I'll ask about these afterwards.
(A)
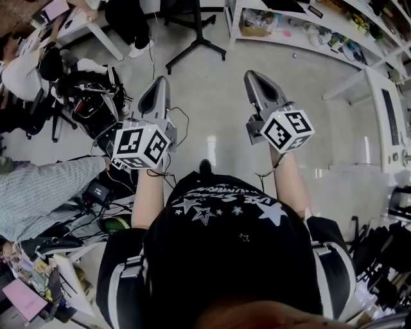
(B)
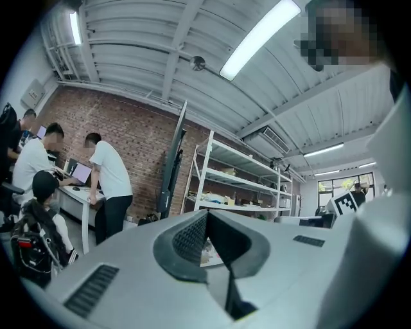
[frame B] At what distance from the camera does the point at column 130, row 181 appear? 4.3 feet.
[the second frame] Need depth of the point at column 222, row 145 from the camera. 4.6 feet.
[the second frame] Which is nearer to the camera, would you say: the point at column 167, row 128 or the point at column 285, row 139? The point at column 167, row 128.
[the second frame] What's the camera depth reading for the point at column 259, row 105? 5.3 feet.
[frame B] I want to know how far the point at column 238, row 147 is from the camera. 8.1 feet.
